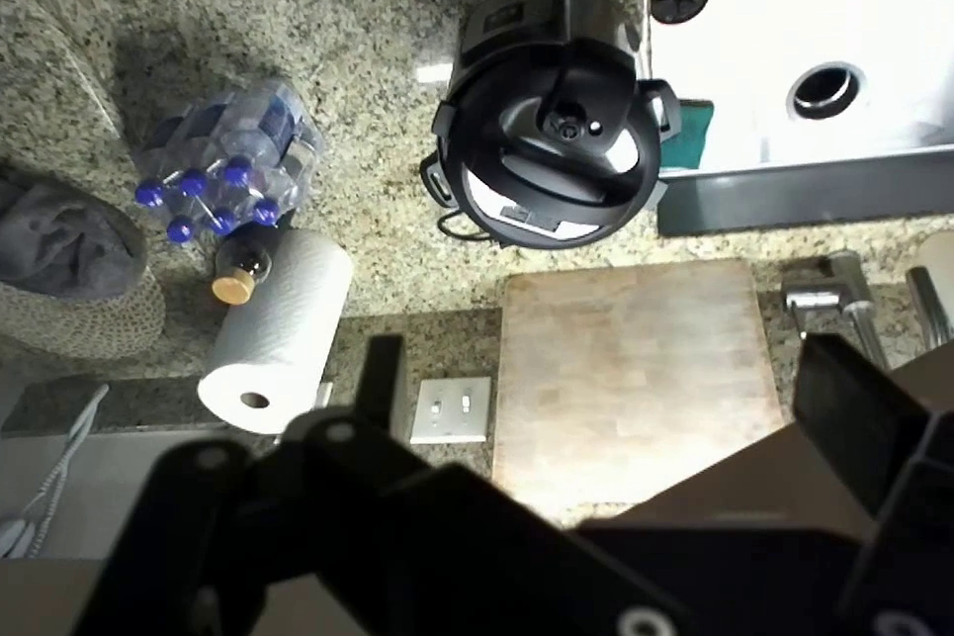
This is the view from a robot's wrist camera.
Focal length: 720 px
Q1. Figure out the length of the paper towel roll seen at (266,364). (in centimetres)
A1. My estimate is 32.4 centimetres.

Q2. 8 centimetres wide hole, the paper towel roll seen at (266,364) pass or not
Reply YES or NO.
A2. NO

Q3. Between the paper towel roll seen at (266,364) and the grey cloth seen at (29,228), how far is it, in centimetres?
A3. About 36.3 centimetres.

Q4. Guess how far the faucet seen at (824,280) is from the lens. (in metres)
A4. 1.076 metres or so.

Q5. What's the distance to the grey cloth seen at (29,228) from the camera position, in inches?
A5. That's 38.2 inches.

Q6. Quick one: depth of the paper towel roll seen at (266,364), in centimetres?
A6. 98.7 centimetres from the camera.

